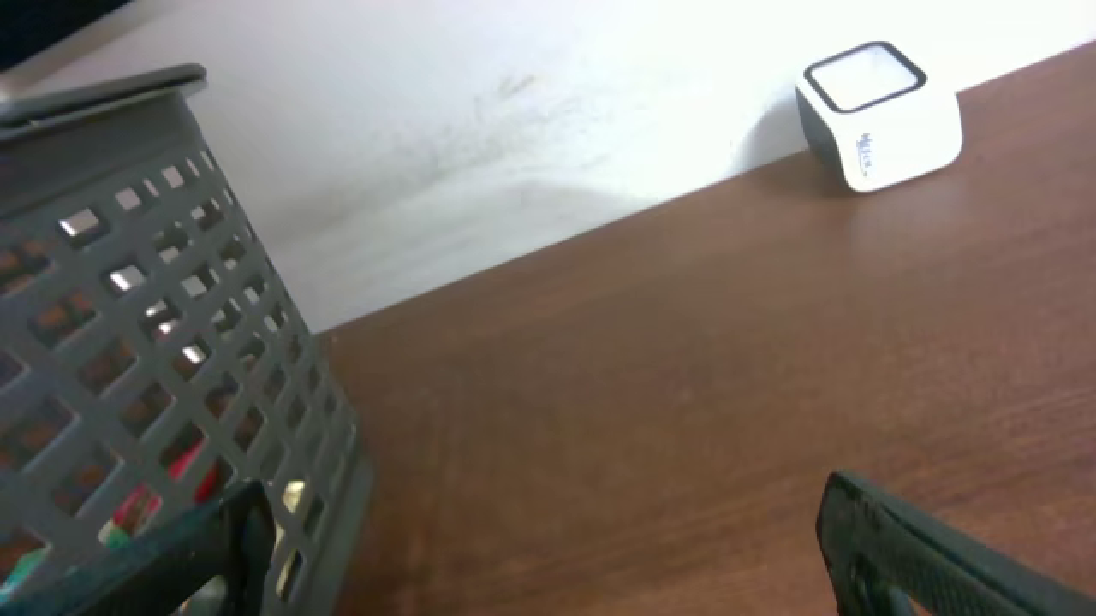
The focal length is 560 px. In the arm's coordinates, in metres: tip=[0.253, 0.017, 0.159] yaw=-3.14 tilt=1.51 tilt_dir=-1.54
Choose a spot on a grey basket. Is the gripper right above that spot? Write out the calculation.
Grey basket: pixel (165, 375)
Spot straight below the gripper: below the picture
Offset right in the picture ≈ -0.170 m
Offset up in the picture ≈ 0.117 m
Picture right, in the arm's axes = (cos(yaw), sin(yaw)) = (cos(-3.14), sin(-3.14)) = (-1.000, -0.002)
Picture up, in the arm's axes = (-sin(yaw), cos(yaw)) = (0.002, -1.000)
Move = offset right × picture right + offset up × picture up = -0.170 × (-1.000, -0.002) + 0.117 × (0.002, -1.000) = (0.170, -0.117) m
New position = tip + move = (0.253, 0.017) + (0.170, -0.117) = (0.423, -0.100) m
Length of the move = √(0.170² + (-0.117)²) = 0.206 m
Lined up (within 0.02 m)? 0.206 ≥ 0.02, so no
